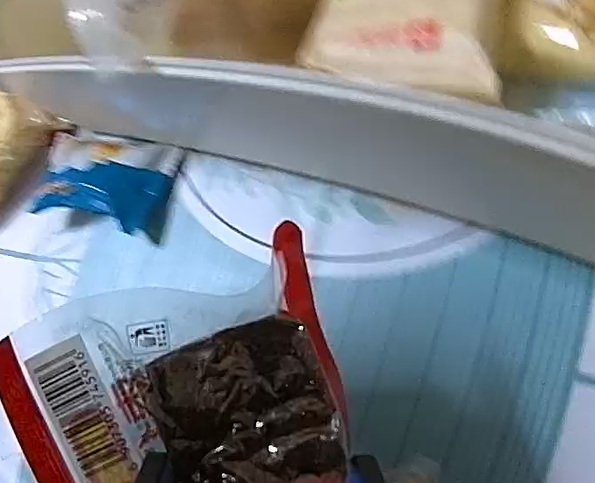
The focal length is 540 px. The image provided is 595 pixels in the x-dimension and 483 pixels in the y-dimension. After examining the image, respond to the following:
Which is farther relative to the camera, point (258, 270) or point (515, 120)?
point (258, 270)

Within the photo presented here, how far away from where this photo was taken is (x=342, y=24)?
0.160 metres

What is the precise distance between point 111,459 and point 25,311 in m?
0.175

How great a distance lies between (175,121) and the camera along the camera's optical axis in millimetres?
197

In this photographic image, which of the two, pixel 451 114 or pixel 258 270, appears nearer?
pixel 451 114

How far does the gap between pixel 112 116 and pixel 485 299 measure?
0.167m

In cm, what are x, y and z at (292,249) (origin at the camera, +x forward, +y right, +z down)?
(13.4, -0.1, 0.2)

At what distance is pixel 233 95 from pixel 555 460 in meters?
0.153

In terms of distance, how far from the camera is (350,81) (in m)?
0.122

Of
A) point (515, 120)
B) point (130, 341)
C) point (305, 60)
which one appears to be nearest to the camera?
point (515, 120)

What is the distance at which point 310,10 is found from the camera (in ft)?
0.578

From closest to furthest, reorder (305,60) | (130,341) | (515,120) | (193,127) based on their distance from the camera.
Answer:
(515,120)
(130,341)
(305,60)
(193,127)

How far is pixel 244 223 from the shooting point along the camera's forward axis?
0.748ft

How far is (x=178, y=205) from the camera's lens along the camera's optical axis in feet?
0.801

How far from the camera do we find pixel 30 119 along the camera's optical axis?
0.865 ft

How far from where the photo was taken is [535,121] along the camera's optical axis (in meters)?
0.103

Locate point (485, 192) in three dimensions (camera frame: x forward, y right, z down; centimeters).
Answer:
(14.7, 5.4, -1.5)

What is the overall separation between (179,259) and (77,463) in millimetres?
125

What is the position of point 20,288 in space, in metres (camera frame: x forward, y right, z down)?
(0.269, -0.153, 0.022)

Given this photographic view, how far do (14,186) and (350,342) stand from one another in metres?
0.231

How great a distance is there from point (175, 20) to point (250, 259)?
0.102 metres

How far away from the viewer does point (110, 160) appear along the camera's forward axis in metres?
0.244

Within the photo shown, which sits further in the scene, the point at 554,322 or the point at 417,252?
the point at 417,252
